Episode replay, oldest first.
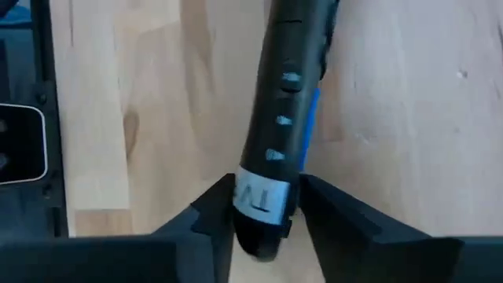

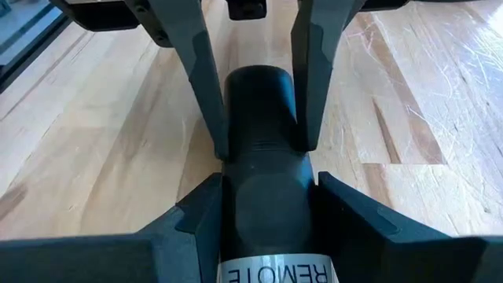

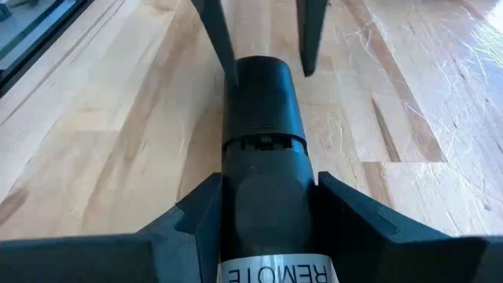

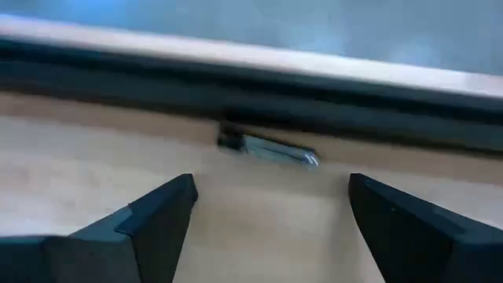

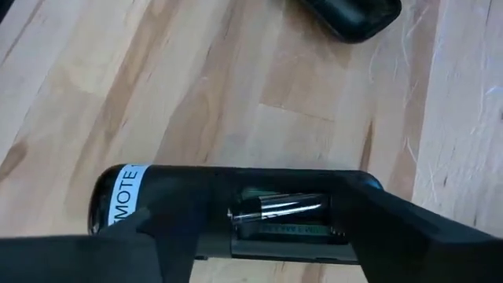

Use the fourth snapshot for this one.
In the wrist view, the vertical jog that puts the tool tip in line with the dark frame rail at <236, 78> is 4 cm up.
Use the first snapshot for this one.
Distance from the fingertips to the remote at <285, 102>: 4 cm.
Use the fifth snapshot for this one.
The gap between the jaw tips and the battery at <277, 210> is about 1 cm.
